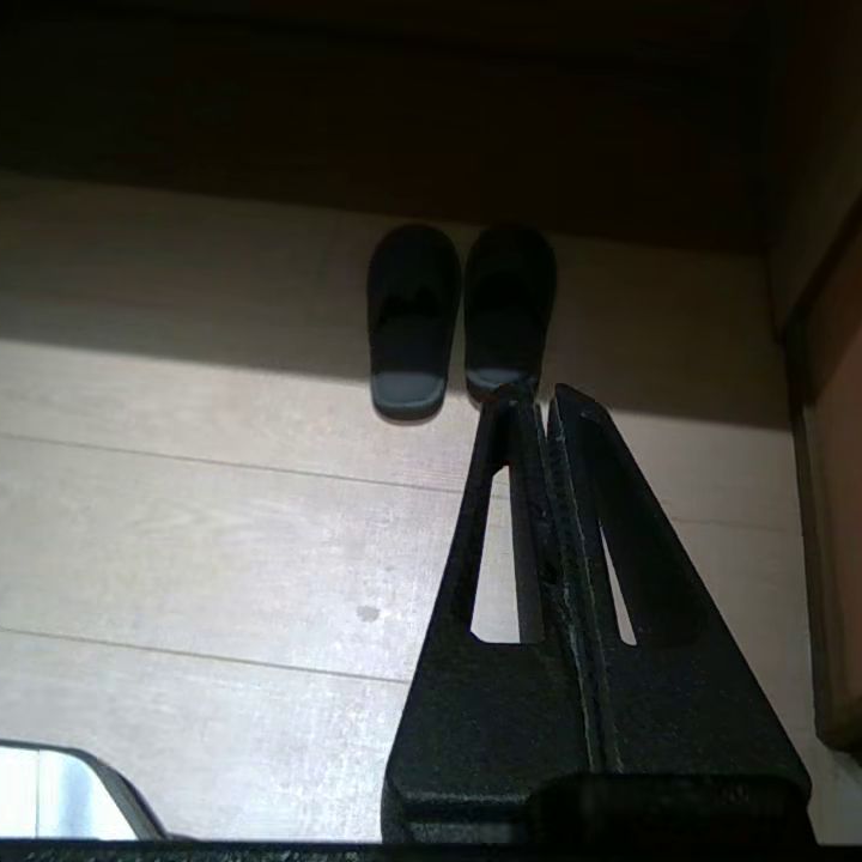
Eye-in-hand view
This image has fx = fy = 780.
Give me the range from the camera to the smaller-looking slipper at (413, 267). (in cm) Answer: It's about 88.5 cm away.
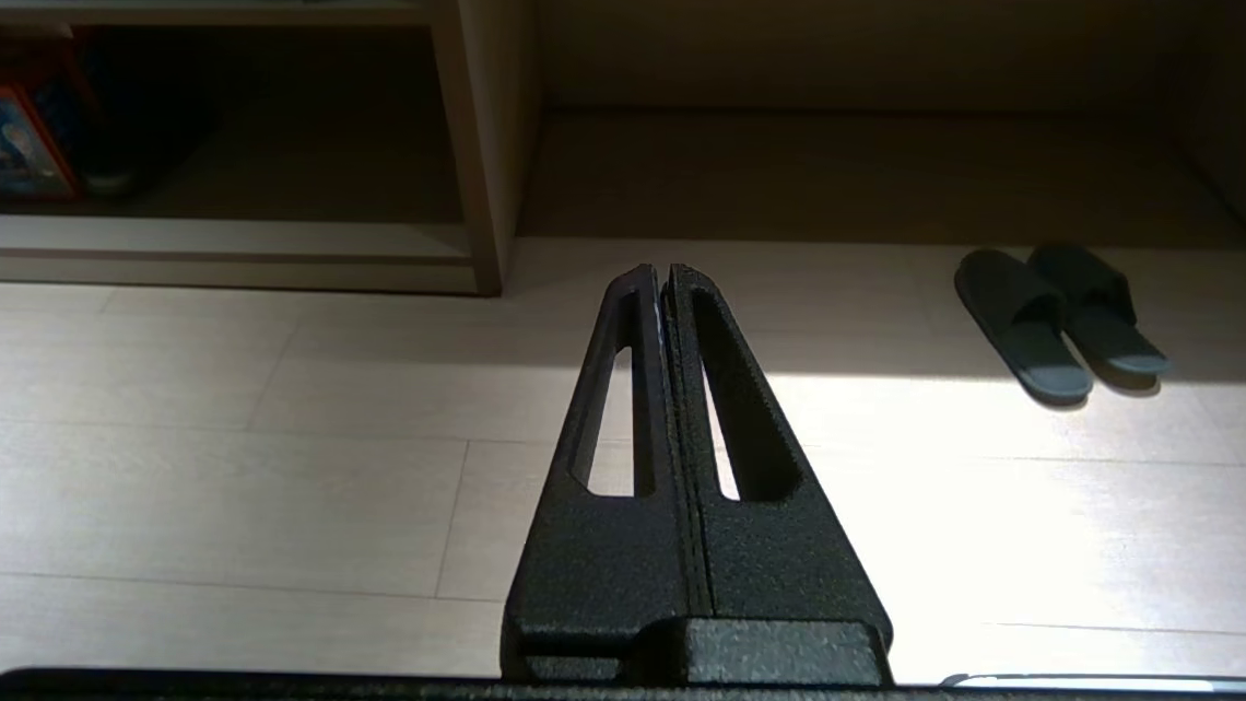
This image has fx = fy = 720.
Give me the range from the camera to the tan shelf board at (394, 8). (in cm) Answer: It's about 75.7 cm away.
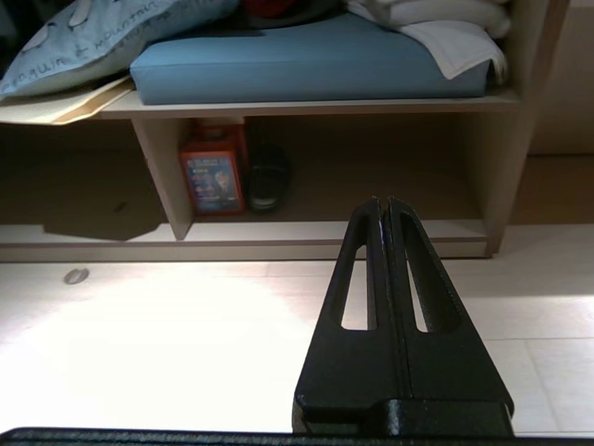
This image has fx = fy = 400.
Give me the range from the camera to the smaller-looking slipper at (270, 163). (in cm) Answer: It's about 116.9 cm away.
